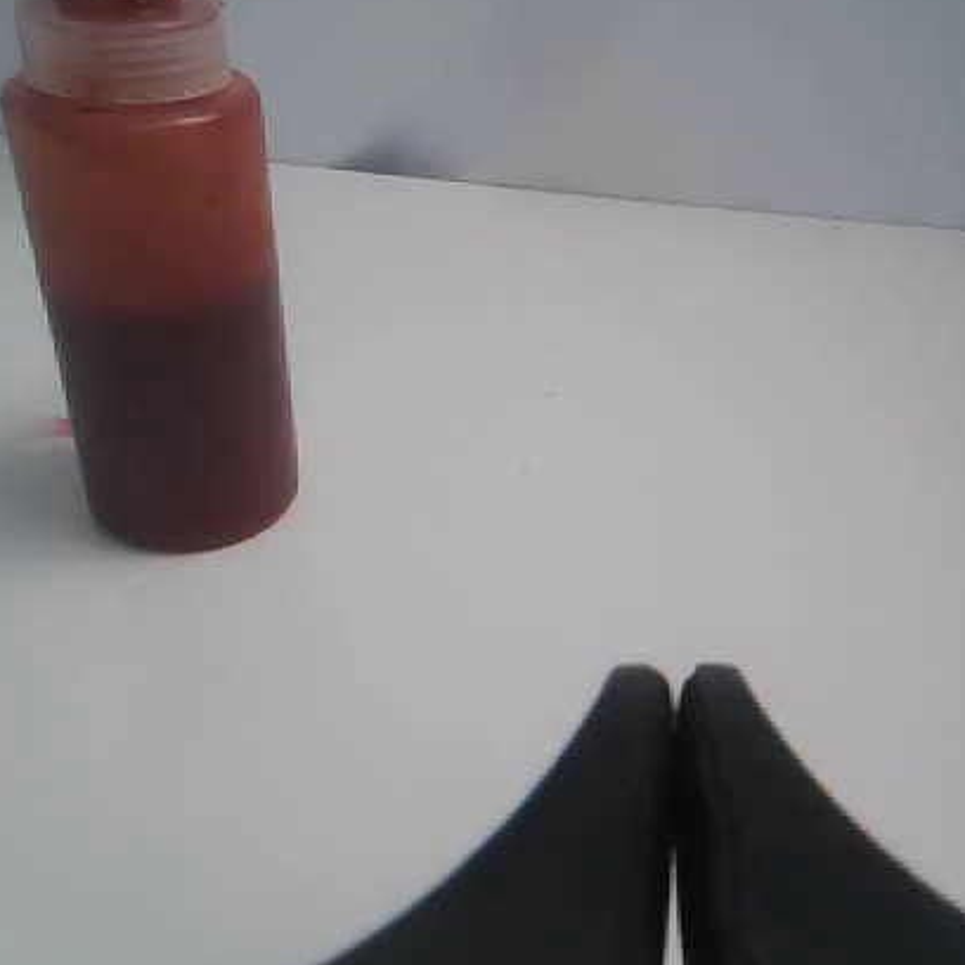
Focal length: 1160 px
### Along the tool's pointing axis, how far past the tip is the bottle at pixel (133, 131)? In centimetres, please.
The fingertips would come level with the bottle at pixel (133, 131) after a forward move of 25.5cm.

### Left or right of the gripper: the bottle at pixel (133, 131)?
Relative to the gripper, the bottle at pixel (133, 131) is on the left.

